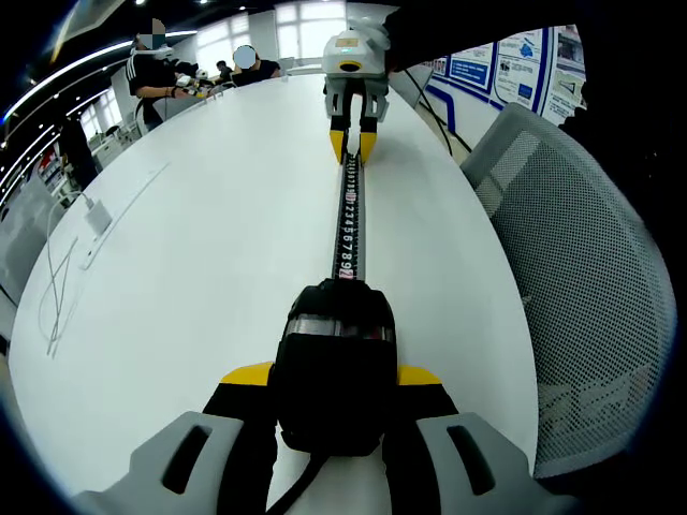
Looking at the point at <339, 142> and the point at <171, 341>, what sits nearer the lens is the point at <171, 341>.
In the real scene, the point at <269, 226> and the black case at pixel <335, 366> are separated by 18 centimeters, point to point.
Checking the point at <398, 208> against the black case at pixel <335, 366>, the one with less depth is the black case at pixel <335, 366>.
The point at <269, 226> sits 22 centimeters from the camera.
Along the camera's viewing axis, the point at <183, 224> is 23 centimeters out.
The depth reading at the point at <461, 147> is 209 centimeters.
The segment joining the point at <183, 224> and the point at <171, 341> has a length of 15 centimeters.
